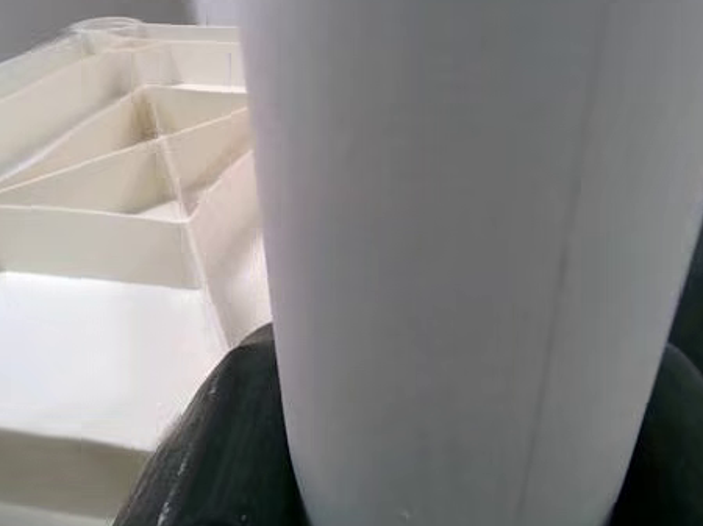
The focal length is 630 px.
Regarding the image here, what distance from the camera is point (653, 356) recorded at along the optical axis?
5.4 cm

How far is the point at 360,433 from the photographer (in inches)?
2.11

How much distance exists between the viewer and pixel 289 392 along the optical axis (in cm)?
5.8

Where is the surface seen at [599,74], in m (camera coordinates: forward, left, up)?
(0.048, -0.019, 0.015)

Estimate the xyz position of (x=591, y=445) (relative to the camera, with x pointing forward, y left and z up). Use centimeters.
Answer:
(5.3, -2.1, -1.6)

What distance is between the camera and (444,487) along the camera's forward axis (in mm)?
53

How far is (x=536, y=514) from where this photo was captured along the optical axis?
54 mm

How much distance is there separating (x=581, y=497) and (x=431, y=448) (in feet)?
0.050

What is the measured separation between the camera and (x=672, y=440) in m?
0.059

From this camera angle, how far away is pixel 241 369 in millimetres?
71

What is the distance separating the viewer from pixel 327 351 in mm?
54

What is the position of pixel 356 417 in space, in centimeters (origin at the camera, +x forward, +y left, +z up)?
(5.3, -0.1, -1.3)

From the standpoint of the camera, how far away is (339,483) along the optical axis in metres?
0.056

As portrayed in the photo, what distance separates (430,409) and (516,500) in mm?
11

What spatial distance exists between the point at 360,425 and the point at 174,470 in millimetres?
20
